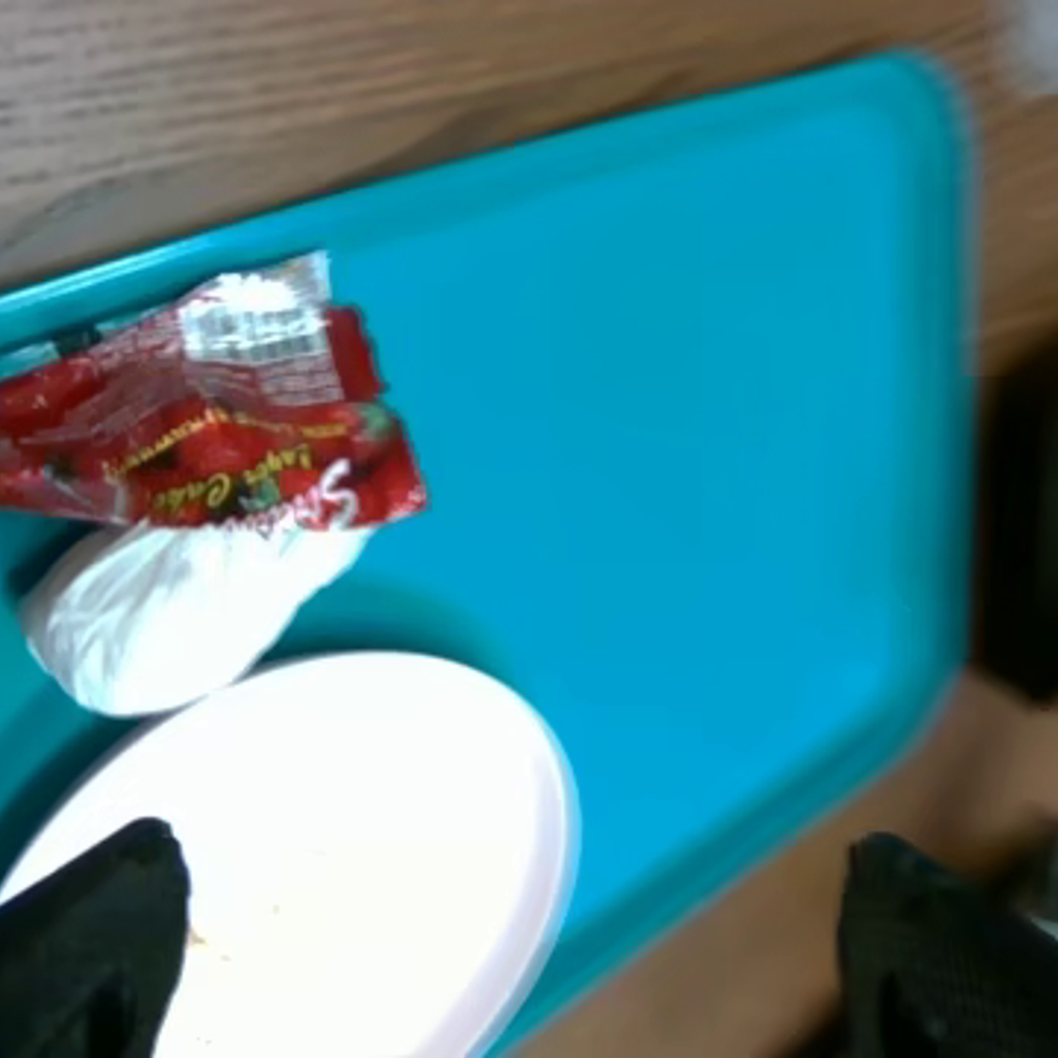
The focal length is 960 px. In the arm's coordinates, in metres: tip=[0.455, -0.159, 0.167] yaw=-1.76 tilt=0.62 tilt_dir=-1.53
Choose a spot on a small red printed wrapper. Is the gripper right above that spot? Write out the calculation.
Small red printed wrapper: at (210, 421)
Where the gripper would land: (150, 520)
Gap right in the image ≈ 0.016 m
Gap up in the image ≈ 0.018 m
Image right, in the arm's axes = (cos(yaw), sin(yaw)) = (cos(-1.76), sin(-1.76)) = (-0.188, -0.982)
Image up, in the arm's axes = (-sin(yaw), cos(yaw)) = (0.982, -0.188)
Move = gap right · image right + gap up · image up = 0.016 · (-0.188, -0.982) + 0.018 · (0.982, -0.188) = (0.015, -0.019) m
Goal = tip + move = (0.455, -0.159) + (0.015, -0.019) = (0.470, -0.178) m
Distance to move = √(0.015² + (-0.019)²) = 0.024 m
Lined up (within 0.02 m)? 0.024 ≥ 0.02, so no
